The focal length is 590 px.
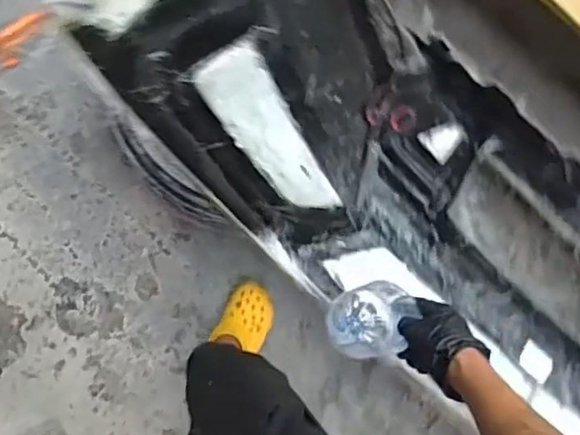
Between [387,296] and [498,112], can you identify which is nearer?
[387,296]

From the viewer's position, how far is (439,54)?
3.769 feet

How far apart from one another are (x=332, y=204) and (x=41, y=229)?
68.7 cm

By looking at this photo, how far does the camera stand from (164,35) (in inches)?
30.53

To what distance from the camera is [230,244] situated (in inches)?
55.11

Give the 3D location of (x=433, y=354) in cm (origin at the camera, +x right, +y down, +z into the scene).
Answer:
(14.5, 13.7, 60.7)

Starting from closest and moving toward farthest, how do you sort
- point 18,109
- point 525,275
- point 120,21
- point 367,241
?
1. point 120,21
2. point 367,241
3. point 18,109
4. point 525,275

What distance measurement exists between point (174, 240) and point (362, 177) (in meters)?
0.47

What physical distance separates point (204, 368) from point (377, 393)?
65.6cm

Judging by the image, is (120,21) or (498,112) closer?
(120,21)

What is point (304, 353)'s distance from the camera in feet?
4.54

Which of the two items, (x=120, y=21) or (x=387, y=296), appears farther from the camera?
(x=387, y=296)

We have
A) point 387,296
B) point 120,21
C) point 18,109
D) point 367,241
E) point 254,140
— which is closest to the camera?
point 120,21

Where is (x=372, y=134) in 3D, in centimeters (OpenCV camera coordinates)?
(15.5, -15.9, 110.9)

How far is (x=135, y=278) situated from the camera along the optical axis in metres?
1.33

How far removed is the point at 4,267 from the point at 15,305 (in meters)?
0.09

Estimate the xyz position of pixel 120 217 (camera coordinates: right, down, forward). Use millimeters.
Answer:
(-382, -3, 1331)

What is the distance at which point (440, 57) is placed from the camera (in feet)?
3.77

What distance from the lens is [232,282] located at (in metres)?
1.34

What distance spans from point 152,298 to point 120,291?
7.4 cm

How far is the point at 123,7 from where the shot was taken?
0.63 metres

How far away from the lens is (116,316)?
4.338ft

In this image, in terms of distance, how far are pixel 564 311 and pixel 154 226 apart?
1.02 metres
